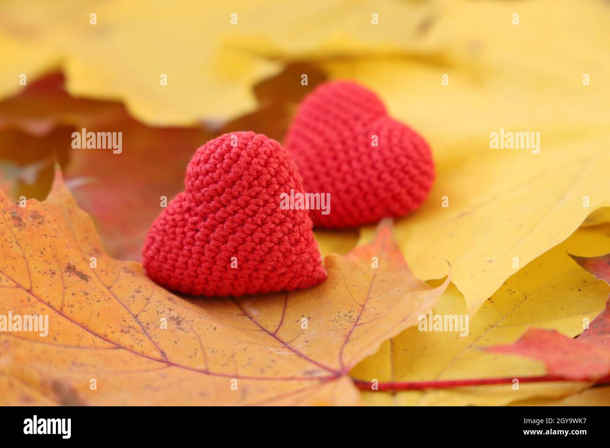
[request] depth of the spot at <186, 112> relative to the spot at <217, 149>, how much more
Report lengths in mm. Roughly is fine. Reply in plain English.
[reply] Depth difference is 95 mm.
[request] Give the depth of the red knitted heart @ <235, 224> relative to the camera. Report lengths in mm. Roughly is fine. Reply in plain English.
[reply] The camera is 230 mm from the red knitted heart @ <235, 224>.
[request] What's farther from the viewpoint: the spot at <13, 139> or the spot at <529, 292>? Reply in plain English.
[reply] the spot at <13, 139>
